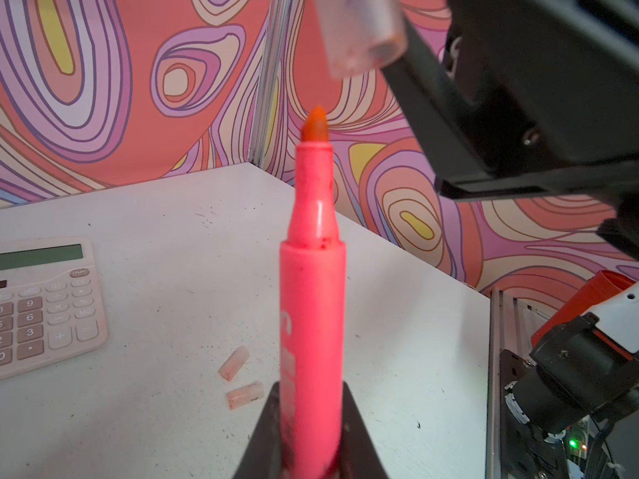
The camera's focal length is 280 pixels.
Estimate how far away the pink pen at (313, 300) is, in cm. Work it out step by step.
Actual span: about 1.3 cm
Opposite edges: (280, 300), (344, 300)
Span in pixels = 344 - 280 = 64 px
Depth = focal length * actual span / span in pixels = 280 * 1.3 / 64 = 5.7 cm
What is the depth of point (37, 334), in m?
0.27
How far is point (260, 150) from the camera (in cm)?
86.9
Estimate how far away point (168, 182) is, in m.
0.61
